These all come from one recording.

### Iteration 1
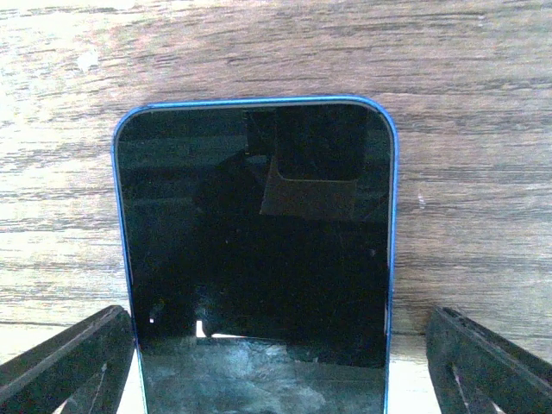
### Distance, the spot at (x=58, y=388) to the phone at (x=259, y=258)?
1.9 in

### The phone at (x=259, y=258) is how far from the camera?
3.4 in

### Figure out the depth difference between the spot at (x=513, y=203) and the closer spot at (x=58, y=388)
0.9 in


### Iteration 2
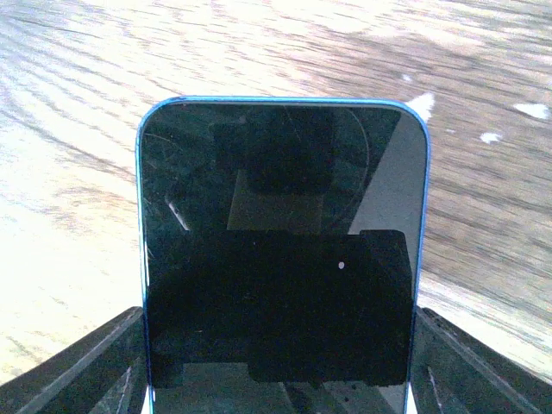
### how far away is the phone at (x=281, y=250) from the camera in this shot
3.4 in

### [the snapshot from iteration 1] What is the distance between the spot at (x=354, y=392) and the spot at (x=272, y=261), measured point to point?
1.8 in

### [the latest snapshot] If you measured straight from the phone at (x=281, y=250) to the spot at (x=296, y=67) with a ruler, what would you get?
4.1 in

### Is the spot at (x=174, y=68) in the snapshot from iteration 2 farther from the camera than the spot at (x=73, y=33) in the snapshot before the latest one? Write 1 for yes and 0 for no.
1

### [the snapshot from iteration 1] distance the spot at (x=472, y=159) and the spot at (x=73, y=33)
4.2 in

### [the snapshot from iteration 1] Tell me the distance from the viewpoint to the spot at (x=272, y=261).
3.4 in

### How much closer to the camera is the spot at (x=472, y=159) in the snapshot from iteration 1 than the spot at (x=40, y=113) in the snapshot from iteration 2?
4.7 in

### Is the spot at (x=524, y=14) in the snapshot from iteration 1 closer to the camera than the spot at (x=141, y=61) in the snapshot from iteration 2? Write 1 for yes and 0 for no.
1

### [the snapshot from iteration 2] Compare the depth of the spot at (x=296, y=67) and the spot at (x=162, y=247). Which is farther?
the spot at (x=296, y=67)

